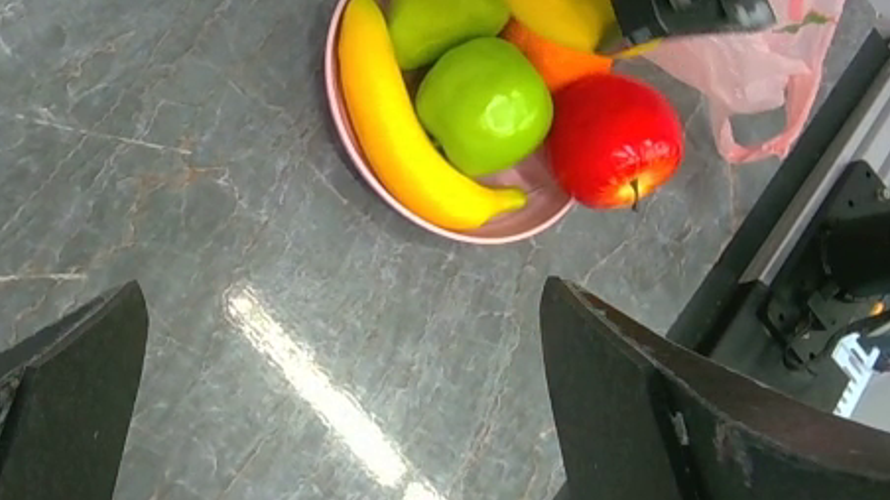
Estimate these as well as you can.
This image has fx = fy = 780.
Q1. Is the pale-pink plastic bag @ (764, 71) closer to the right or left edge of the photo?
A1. Right

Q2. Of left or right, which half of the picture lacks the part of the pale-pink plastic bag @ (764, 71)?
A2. Left

